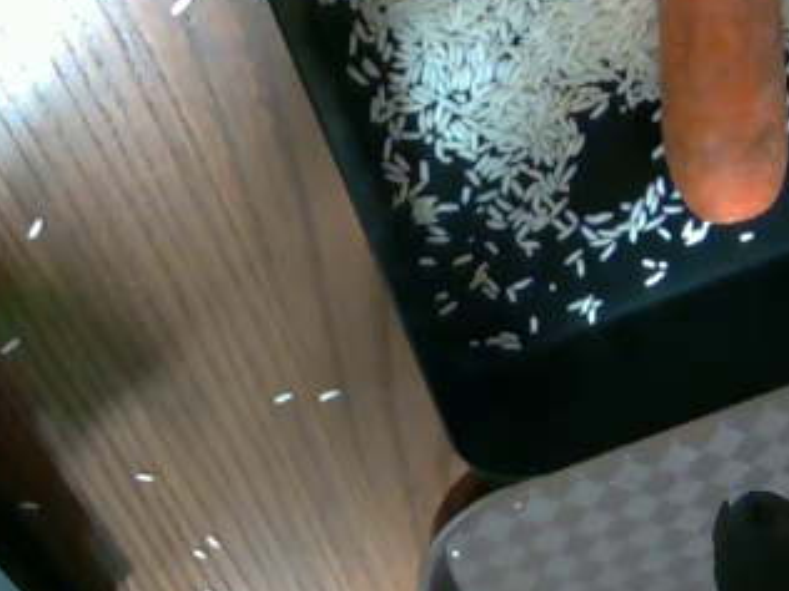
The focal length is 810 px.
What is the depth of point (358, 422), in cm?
26.5
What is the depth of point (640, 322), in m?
0.25
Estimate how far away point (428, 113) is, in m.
0.21
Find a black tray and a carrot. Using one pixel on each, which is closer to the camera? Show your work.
Black tray: pixel (782, 305), depth ≈ 24.2 cm
Carrot: pixel (725, 138), depth ≈ 19.2 cm
Depths: 19.2 < 24.2
Answer: carrot
